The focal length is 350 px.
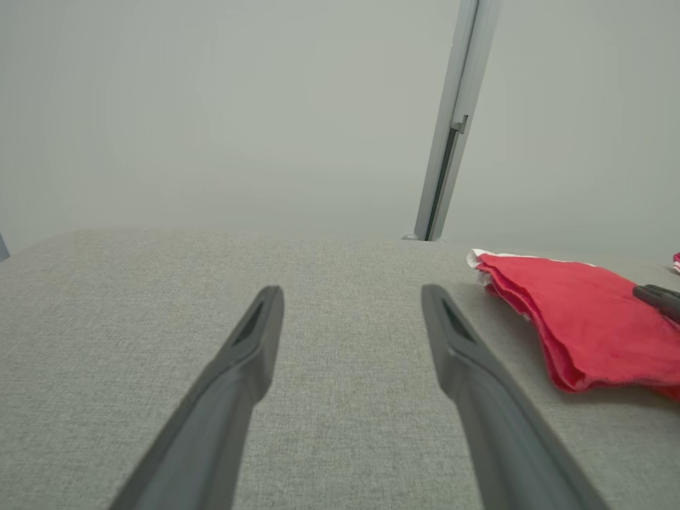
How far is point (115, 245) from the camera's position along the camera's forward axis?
399mm

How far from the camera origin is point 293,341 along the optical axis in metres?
0.26

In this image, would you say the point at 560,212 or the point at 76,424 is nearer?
the point at 76,424

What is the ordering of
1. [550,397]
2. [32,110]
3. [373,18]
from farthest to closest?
[32,110]
[373,18]
[550,397]

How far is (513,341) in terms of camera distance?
10.88 inches

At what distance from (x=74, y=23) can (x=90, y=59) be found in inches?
2.29

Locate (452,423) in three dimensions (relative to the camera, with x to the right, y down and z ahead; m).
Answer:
(0.070, 0.105, 0.207)

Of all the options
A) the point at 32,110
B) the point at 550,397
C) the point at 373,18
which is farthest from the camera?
the point at 32,110

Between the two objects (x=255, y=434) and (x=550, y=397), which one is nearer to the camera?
(x=255, y=434)

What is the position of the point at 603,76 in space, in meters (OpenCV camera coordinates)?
(0.499, -0.341, 0.627)

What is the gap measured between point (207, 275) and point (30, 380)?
15.1 centimetres

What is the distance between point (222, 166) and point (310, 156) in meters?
0.18

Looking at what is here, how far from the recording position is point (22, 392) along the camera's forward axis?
21.6 centimetres

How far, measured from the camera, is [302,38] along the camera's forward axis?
2.064ft

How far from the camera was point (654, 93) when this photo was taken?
0.64 m

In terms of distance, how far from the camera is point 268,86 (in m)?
0.67

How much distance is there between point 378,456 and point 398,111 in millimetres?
639

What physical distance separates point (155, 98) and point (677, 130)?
1.04 metres

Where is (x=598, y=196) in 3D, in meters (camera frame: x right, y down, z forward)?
(0.575, -0.131, 0.736)

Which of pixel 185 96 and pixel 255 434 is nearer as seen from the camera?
pixel 255 434

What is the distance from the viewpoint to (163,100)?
2.224ft

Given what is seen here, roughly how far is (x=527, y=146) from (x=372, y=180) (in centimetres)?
32.3

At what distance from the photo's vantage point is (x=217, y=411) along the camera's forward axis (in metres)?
0.07
